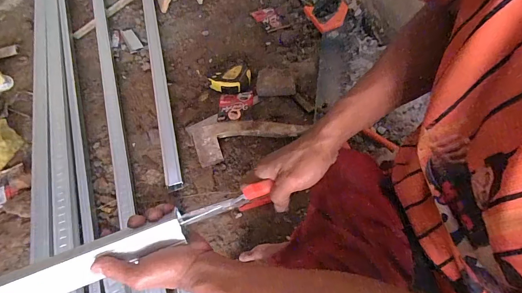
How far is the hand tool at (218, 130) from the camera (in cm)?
77.2
